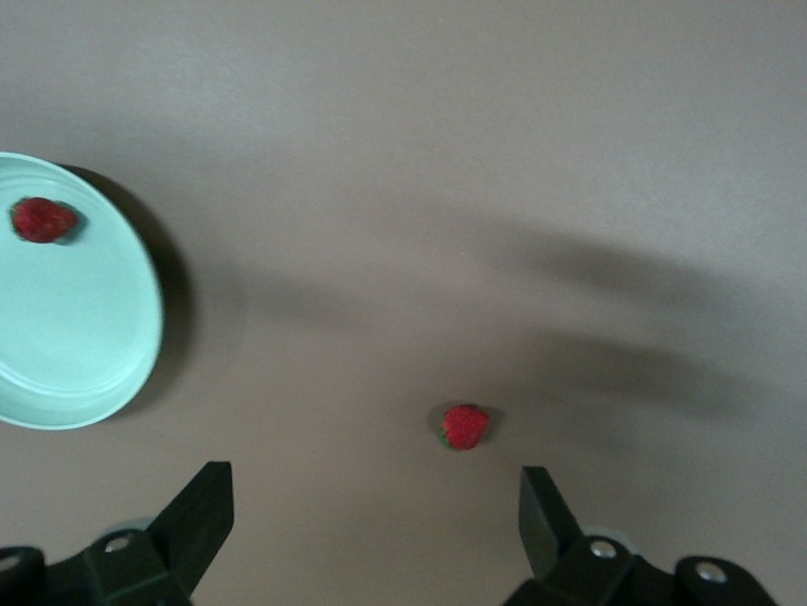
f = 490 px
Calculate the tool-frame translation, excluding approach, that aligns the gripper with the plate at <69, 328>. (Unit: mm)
244 to the left, 29 up

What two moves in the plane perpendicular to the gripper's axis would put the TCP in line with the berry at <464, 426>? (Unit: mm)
50 to the right, 35 down

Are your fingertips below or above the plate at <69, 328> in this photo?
Below.

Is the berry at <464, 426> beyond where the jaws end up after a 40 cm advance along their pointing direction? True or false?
False.

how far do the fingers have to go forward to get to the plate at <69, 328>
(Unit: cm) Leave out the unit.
20

